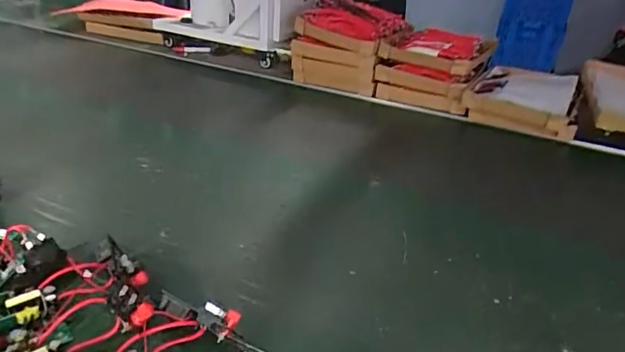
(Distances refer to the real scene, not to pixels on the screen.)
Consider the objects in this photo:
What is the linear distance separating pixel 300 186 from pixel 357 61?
0.340m

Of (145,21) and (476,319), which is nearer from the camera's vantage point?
(476,319)

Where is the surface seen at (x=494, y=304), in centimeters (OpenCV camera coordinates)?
(22.8, 16.1, 60.5)

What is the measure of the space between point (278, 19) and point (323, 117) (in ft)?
1.064

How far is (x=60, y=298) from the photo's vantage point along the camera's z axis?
554 mm

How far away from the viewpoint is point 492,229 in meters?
0.684

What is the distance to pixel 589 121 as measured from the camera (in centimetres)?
98.1

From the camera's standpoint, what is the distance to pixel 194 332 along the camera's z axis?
0.516 metres

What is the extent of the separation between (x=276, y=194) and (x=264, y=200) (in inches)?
1.07

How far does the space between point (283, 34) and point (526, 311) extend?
94.9 cm

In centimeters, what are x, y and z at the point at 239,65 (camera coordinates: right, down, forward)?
(-21.2, -31.9, 139.7)

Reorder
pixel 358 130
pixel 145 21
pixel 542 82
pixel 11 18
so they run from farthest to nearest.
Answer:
pixel 11 18
pixel 145 21
pixel 542 82
pixel 358 130

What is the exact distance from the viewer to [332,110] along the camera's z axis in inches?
44.94

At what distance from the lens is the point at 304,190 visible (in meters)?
1.041

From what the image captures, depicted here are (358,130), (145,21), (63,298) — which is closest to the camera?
(63,298)

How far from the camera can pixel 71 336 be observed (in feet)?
1.732

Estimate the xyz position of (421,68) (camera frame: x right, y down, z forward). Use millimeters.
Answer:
(241, -239, 1070)

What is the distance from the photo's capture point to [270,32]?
1.290 meters

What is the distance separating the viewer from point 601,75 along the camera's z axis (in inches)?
42.47

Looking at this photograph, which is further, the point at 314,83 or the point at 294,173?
the point at 314,83

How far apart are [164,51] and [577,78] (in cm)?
117.9

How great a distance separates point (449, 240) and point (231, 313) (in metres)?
0.332

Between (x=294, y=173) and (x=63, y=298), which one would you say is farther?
(x=294, y=173)
